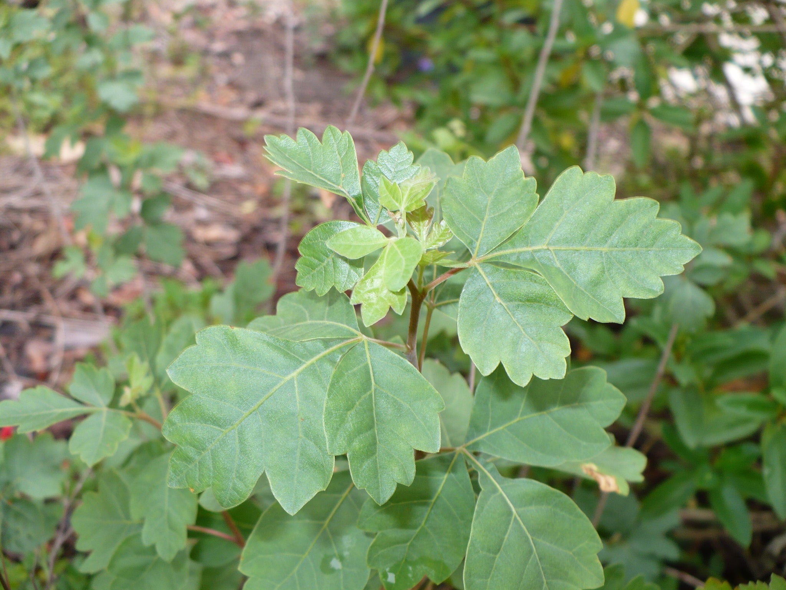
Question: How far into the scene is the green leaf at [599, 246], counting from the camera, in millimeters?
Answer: That's 153 millimeters.

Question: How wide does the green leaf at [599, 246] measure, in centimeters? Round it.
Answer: I'd estimate 4 centimeters.

